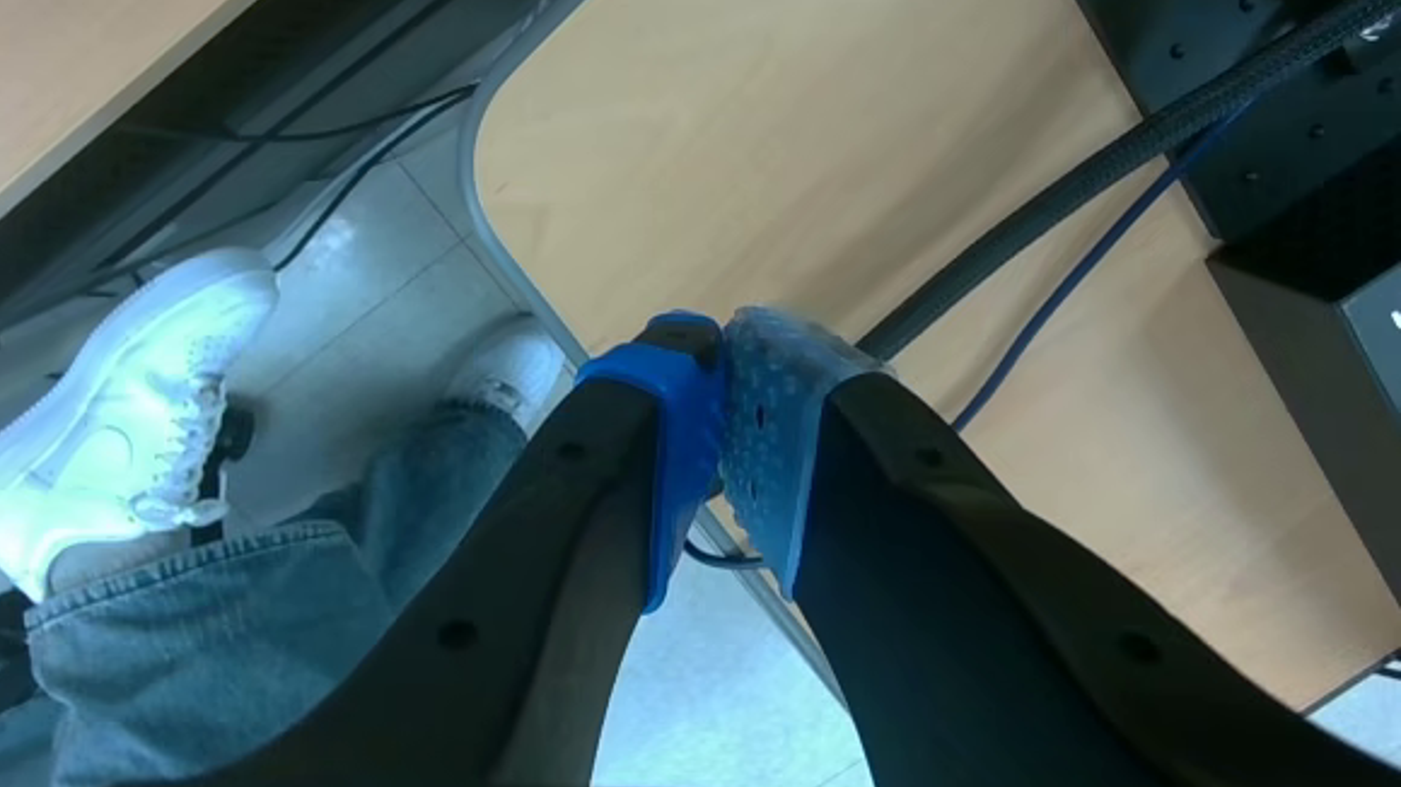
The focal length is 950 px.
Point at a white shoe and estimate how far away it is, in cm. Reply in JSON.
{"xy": [100, 464], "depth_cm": 65.8}
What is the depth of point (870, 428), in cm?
9.7
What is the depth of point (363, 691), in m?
0.063
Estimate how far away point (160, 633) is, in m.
0.645
